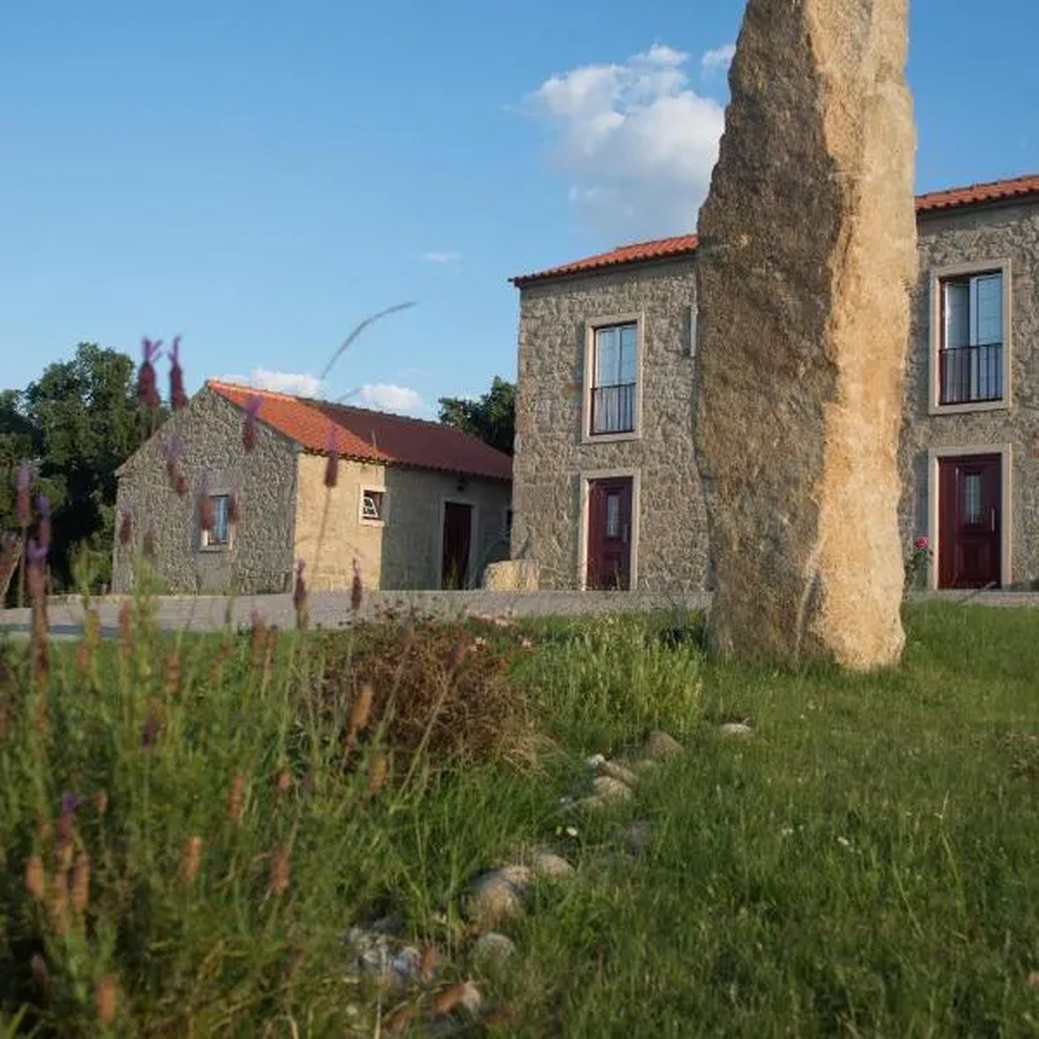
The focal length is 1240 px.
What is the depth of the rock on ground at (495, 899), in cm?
337.8
